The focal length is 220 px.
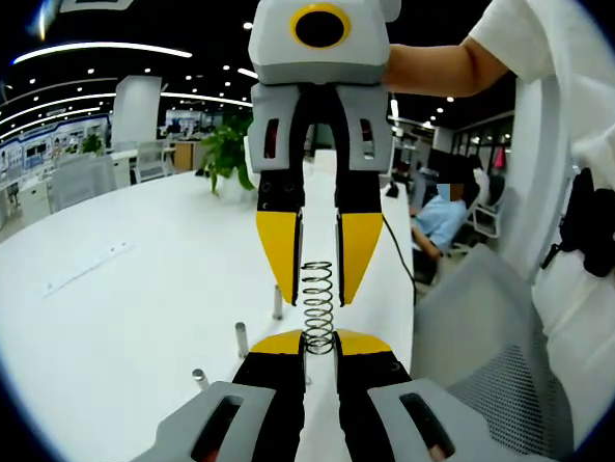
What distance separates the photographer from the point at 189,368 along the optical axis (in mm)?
197

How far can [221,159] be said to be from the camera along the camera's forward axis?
0.644 m

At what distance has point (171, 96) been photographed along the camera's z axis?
4354mm

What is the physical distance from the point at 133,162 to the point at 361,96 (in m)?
3.161

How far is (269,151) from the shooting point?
4.60 inches

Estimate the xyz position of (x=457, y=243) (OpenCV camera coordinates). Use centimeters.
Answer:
(189.4, 16.5, 230.8)

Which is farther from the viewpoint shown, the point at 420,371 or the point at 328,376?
the point at 420,371

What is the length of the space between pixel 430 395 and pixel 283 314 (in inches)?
11.35

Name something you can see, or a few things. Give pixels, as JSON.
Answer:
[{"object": "spring", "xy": [317, 305]}]

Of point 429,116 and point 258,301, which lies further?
point 429,116

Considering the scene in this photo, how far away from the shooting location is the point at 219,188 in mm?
778

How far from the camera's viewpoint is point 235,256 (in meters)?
0.434

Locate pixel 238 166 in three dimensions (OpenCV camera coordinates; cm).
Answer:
(-21.8, -20.0, 64.2)

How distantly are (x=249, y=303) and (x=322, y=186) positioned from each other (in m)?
0.861

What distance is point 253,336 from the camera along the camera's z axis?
264mm

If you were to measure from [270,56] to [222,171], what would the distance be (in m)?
0.651

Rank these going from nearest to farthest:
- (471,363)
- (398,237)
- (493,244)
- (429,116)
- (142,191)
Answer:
(471,363) < (398,237) < (142,191) < (493,244) < (429,116)

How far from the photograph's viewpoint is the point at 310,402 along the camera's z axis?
0.612ft
